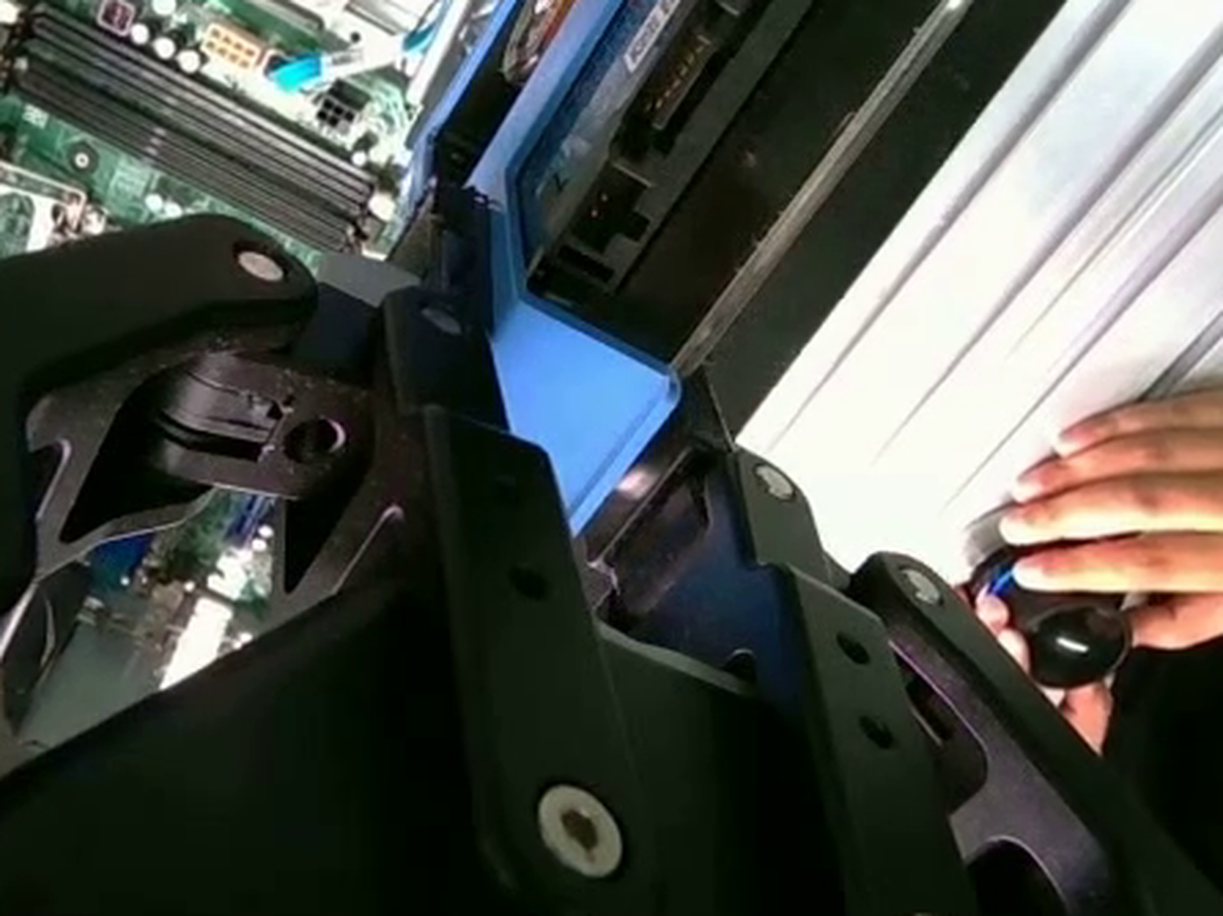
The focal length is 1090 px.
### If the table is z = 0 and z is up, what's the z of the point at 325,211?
Its height is 1.8 cm.

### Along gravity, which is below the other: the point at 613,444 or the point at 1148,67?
The point at 1148,67 is lower.

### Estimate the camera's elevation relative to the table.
It's 39.1 cm up.

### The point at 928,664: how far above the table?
Its height is 30.4 cm.

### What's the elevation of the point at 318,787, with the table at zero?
It's 34.4 cm up.

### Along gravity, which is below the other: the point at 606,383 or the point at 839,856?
The point at 606,383 is lower.

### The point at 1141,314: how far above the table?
It's 0.0 cm up.

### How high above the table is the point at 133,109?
Its height is 1.7 cm.

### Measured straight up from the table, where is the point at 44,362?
It's 32.0 cm up.

